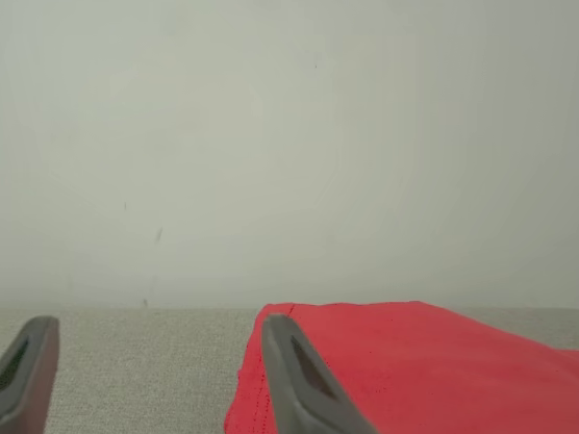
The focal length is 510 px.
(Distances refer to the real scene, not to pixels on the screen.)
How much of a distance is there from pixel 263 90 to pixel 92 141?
0.565 ft

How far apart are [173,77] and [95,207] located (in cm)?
16.0

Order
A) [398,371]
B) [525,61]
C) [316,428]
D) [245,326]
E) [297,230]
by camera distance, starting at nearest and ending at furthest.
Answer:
[316,428] → [398,371] → [245,326] → [525,61] → [297,230]

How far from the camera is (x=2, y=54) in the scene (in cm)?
44.7

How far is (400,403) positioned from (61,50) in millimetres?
406

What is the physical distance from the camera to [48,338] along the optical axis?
0.09m

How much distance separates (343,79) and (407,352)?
0.901ft

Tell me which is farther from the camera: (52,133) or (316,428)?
(52,133)

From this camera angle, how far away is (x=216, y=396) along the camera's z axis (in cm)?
31.7

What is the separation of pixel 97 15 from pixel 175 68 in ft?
0.26

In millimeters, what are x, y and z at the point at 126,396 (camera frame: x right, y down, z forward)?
(-104, 116, 311)

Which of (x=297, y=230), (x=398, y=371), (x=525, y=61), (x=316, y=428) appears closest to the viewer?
(x=316, y=428)

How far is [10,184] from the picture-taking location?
1.655 feet

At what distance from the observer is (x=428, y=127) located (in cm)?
49.4

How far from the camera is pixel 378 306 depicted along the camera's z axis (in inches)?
12.51

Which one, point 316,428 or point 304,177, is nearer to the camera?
point 316,428

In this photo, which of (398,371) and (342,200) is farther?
(342,200)

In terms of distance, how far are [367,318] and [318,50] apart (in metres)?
0.25

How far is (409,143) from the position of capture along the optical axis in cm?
49.9

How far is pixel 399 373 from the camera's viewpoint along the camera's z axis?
0.26 m

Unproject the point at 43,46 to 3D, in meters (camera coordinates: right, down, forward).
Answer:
(-0.221, -0.157, 0.447)

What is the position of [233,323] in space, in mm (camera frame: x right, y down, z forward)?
(-43, 84, 401)

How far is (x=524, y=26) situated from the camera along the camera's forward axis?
0.46m
